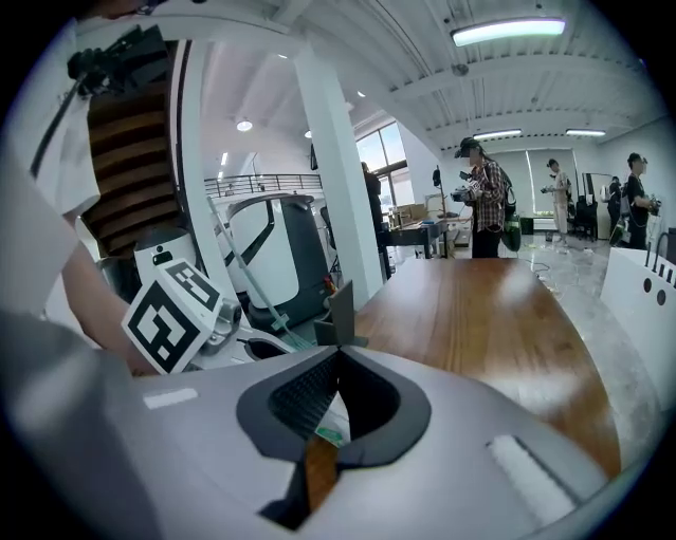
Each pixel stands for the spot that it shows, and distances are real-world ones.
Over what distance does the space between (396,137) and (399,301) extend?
23.371 ft

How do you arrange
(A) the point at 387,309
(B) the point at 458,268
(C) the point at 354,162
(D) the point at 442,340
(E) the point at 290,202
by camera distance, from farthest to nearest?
(E) the point at 290,202
(C) the point at 354,162
(B) the point at 458,268
(A) the point at 387,309
(D) the point at 442,340

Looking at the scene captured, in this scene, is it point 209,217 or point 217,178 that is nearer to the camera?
point 209,217

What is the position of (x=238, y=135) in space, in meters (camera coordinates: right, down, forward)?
(-3.430, -4.614, 3.980)

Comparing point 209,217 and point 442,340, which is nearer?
point 442,340

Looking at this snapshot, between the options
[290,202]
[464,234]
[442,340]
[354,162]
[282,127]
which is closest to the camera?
[442,340]

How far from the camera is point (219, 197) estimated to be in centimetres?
427.1

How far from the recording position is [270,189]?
539.3cm

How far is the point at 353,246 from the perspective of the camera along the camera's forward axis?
1045 mm

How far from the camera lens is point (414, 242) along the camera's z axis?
1.30 m

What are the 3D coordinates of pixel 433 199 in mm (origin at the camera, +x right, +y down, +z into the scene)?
(3271, -2437, 4740)

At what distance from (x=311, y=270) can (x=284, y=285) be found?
0.812 feet

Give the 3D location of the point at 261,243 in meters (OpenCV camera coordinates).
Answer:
(-0.518, -0.179, 1.019)

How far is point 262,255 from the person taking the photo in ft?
3.37

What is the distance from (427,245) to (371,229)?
0.54m

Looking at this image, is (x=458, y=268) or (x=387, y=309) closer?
(x=387, y=309)

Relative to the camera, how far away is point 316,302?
1268mm

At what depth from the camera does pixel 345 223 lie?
1022mm

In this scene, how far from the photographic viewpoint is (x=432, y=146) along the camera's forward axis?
10.951ft

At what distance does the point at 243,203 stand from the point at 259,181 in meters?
5.53

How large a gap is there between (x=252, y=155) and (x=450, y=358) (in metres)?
7.12

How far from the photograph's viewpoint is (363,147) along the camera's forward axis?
586.2 centimetres

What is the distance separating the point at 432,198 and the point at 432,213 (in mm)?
560
